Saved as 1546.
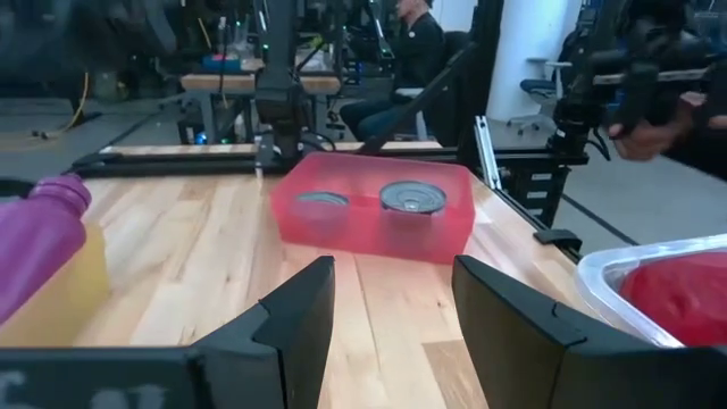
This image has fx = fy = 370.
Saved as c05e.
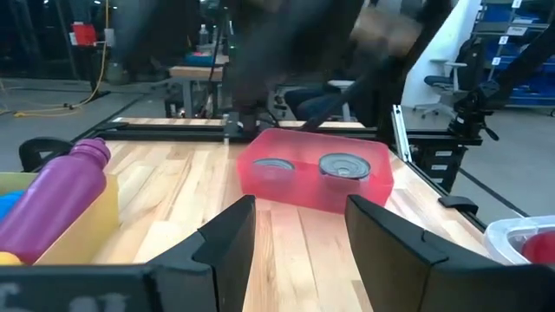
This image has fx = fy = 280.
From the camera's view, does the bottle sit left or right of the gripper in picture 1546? Left.
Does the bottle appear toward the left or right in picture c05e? Left.
